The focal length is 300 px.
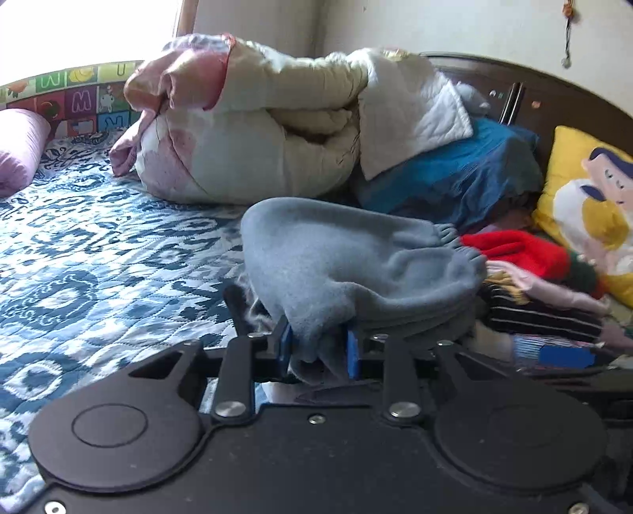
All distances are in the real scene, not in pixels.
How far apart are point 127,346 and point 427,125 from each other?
0.713m

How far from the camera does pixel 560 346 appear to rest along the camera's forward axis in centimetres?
22.4

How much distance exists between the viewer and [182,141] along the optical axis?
21.34 inches

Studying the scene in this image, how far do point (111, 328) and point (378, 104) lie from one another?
27.24 inches

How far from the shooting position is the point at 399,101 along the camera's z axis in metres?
0.631

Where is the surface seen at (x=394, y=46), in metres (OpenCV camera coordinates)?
(0.340, -0.930, 1.041)

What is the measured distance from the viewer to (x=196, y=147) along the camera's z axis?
0.537 m

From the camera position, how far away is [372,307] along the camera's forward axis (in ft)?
0.543

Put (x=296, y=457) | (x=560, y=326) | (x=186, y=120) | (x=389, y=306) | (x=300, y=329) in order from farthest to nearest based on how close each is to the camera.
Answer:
(x=186, y=120)
(x=560, y=326)
(x=389, y=306)
(x=300, y=329)
(x=296, y=457)

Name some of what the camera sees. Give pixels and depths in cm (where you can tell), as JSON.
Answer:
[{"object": "dark headboard", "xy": [554, 106]}, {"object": "blue blanket", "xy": [454, 174], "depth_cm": 57.0}, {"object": "rolled cream quilt", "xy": [257, 131], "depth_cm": 52.9}, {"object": "bed", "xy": [99, 257], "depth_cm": 41.4}, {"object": "yellow cushion", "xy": [589, 209]}]

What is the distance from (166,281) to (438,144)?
613 mm

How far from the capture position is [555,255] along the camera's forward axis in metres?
0.254

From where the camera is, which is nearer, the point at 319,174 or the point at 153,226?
the point at 153,226

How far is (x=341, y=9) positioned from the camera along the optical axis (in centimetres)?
118.6

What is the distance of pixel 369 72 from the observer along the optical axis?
61.9 centimetres

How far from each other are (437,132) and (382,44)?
0.844 meters

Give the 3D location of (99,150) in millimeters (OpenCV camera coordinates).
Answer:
(-939, -450, 956)

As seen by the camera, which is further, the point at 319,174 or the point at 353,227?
the point at 319,174
